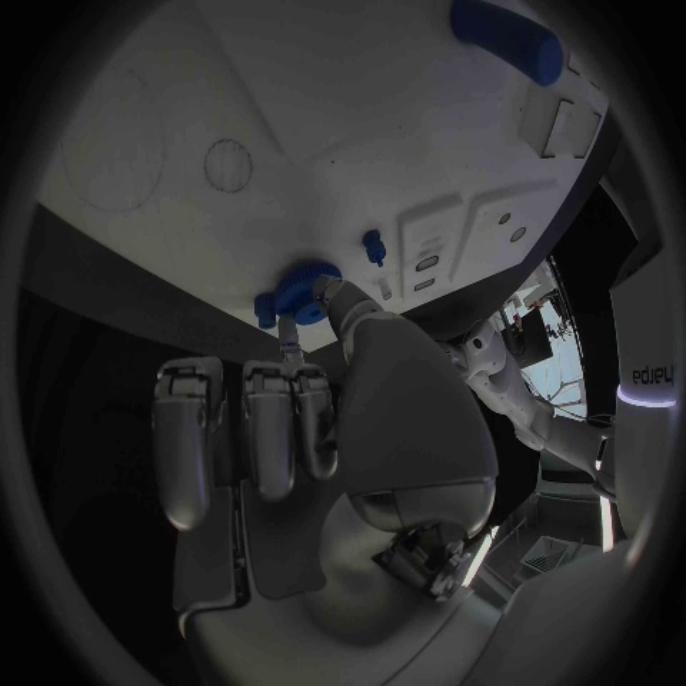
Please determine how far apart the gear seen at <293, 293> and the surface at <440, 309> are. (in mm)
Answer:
around 280 millimeters
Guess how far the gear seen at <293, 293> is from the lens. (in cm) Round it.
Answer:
around 14 centimeters
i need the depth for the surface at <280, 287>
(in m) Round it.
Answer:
around 0.14 meters
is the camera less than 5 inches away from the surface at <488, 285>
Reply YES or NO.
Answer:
NO
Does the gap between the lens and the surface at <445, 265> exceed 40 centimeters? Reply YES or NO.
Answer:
NO
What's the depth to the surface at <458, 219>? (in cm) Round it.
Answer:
around 12 centimeters
